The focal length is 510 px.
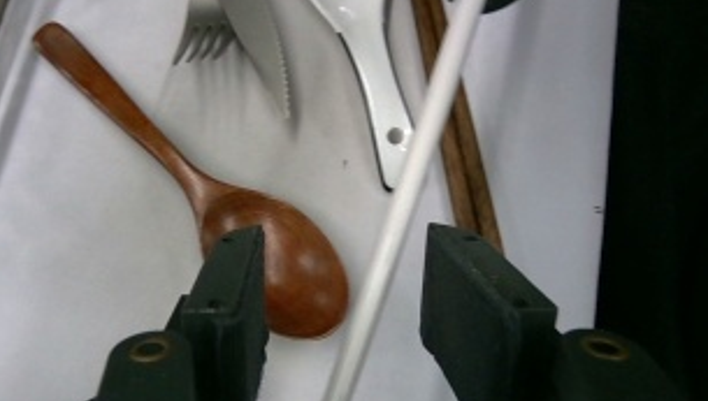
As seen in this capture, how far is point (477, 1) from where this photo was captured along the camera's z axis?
0.129m

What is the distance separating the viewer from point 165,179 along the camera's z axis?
199mm

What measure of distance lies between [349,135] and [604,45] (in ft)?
0.362

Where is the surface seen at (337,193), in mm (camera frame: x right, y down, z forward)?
(-7, -3, 198)

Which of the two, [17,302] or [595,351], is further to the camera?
[17,302]

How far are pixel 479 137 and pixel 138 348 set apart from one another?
0.166 m

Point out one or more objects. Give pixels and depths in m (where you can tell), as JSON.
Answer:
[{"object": "chopstick", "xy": [393, 239], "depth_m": 0.101}, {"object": "wooden spoon", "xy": [270, 260]}]

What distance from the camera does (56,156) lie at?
202mm

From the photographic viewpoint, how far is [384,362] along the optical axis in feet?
0.587

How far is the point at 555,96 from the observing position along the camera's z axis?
21.1cm

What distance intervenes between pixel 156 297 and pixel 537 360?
0.152 meters

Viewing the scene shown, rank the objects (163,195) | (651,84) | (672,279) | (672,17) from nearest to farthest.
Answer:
1. (163,195)
2. (672,279)
3. (651,84)
4. (672,17)

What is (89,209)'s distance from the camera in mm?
195

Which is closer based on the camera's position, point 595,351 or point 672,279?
point 595,351

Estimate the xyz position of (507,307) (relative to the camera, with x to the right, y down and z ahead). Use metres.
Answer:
(0.022, 0.015, 0.073)

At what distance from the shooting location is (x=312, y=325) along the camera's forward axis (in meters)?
0.164

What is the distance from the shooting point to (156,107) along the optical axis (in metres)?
0.209

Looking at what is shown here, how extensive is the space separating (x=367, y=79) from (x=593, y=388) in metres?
0.154
